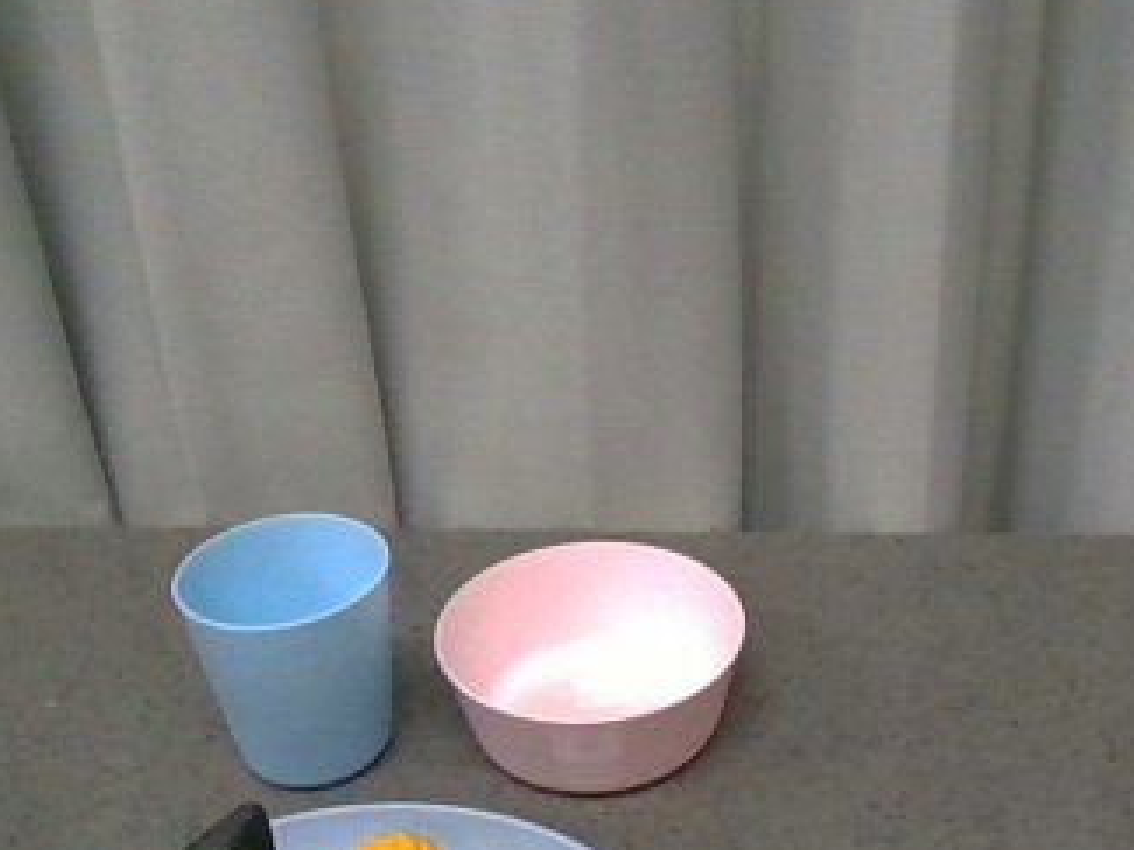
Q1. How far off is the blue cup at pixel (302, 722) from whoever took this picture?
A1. 20.0 inches from the camera.

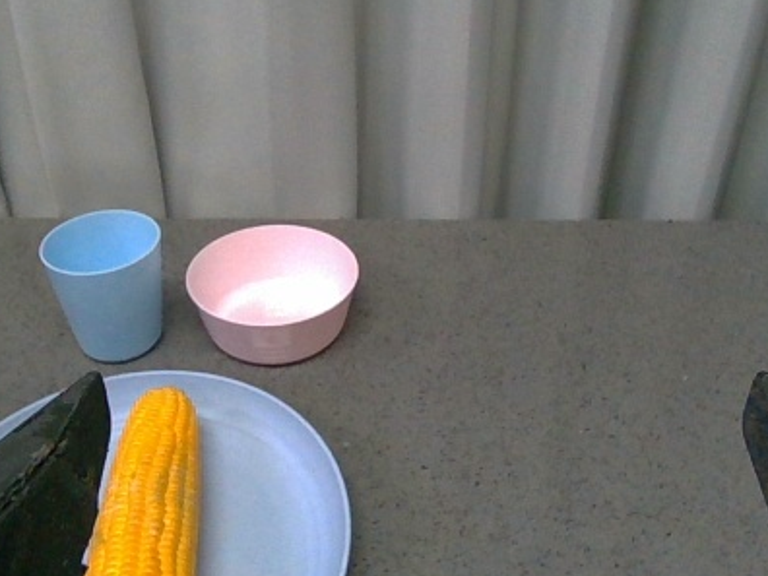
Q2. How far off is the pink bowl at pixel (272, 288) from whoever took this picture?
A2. 23.2 inches from the camera.

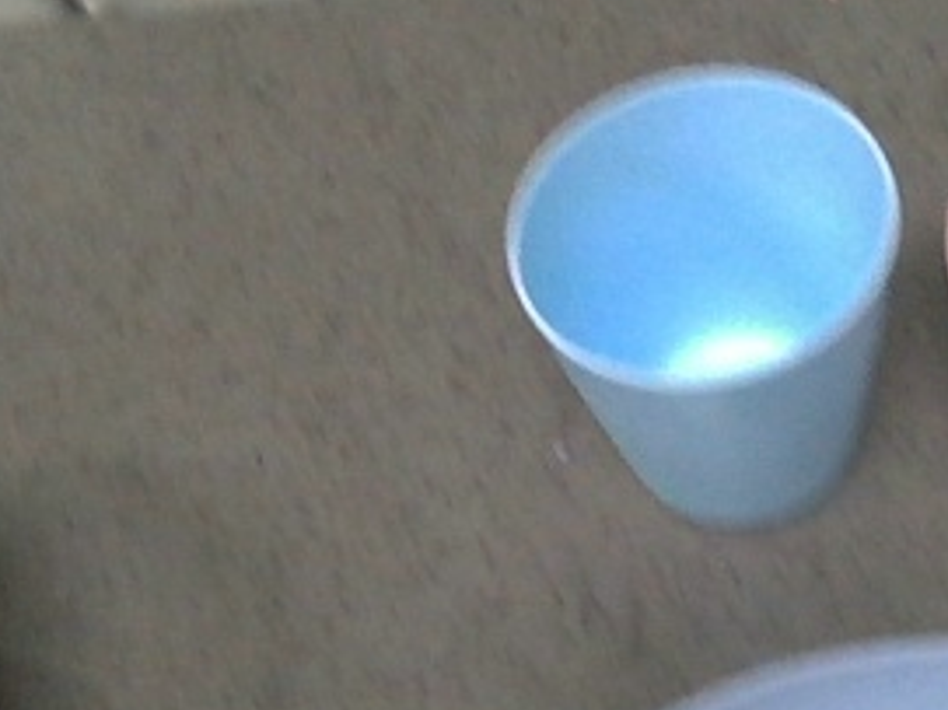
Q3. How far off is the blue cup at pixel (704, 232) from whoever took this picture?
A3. 12.3 inches from the camera.

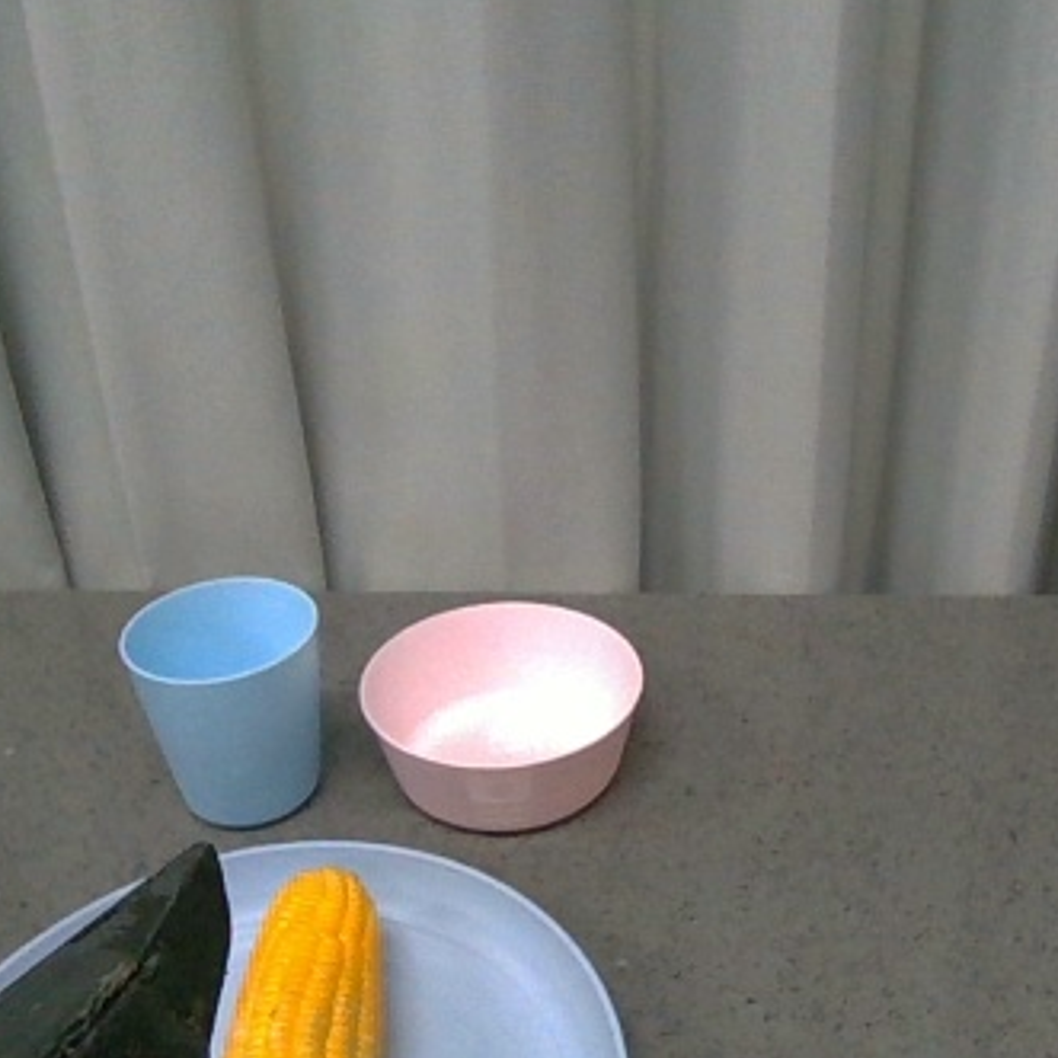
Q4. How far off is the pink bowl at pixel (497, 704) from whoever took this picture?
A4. 23.3 inches from the camera.

